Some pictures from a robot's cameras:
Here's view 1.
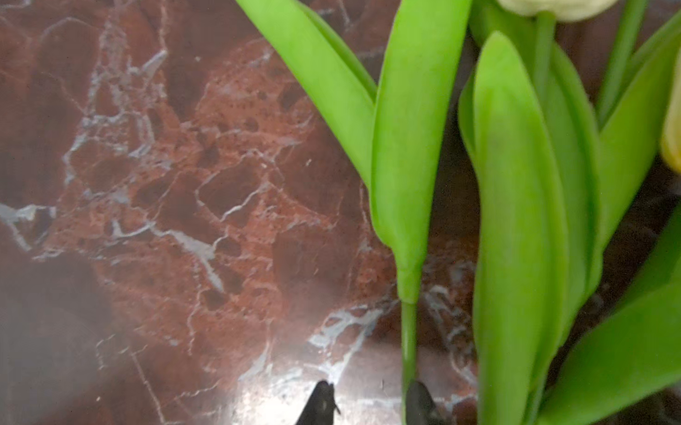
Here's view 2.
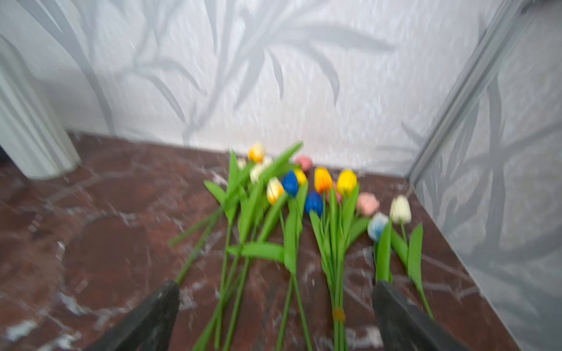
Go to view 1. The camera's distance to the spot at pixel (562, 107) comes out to 8.1 cm.
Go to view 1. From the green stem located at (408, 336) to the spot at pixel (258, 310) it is 5.7 cm.
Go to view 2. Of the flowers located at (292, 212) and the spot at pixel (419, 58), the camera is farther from the spot at pixel (419, 58).
